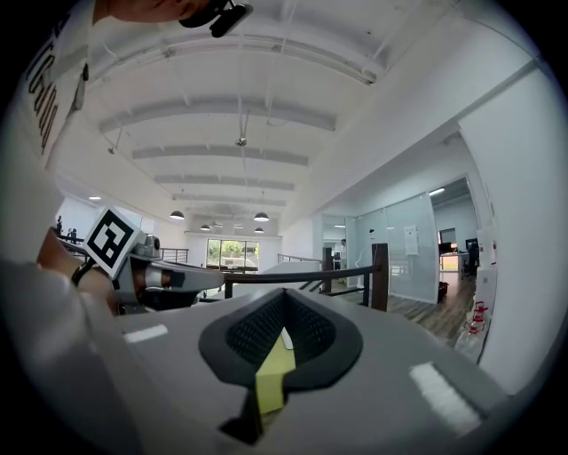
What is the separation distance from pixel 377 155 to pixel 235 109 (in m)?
2.500

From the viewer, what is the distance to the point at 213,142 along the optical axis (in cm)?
295.0

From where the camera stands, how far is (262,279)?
105.4 centimetres

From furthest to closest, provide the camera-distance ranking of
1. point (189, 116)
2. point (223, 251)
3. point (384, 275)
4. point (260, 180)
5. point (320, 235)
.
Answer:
point (223, 251), point (260, 180), point (320, 235), point (189, 116), point (384, 275)

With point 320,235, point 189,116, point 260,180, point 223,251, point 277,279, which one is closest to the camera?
point 277,279

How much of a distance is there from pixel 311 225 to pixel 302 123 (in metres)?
2.766

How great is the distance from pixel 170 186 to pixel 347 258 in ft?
24.091

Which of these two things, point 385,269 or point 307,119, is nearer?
point 385,269

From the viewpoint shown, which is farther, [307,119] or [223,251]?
[223,251]

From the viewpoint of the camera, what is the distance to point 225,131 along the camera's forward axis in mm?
2594

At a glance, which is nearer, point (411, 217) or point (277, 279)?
point (277, 279)

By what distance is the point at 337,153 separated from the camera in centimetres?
239.4

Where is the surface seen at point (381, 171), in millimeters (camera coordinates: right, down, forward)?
(1244, -685, 1476)

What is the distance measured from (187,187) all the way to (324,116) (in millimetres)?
5437

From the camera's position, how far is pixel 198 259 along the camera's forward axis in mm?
6012

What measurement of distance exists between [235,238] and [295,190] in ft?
12.277

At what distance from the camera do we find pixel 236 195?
5.772 m

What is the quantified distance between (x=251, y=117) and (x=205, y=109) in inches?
36.10

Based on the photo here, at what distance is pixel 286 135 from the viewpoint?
281.3 cm

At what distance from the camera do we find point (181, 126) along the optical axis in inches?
85.49

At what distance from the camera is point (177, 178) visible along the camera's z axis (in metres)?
4.138

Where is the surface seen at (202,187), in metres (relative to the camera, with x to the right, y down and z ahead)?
(-3.374, -1.505, 4.811)

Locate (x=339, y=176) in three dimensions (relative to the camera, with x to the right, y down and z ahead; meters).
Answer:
(0.986, -0.887, 2.311)
